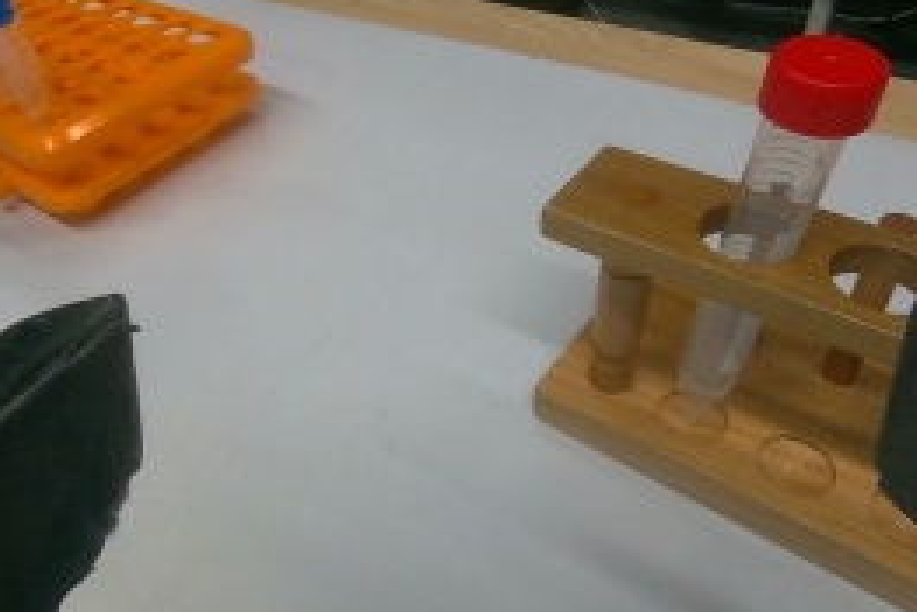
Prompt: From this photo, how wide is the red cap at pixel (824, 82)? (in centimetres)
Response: 2.0 centimetres

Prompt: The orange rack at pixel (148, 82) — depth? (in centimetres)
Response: 34.2 centimetres

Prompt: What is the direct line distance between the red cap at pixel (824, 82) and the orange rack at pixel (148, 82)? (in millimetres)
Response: 291 millimetres

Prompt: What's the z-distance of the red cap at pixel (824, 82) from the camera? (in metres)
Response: 0.135 metres

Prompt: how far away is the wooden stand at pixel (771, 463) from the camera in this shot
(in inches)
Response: 8.2 inches

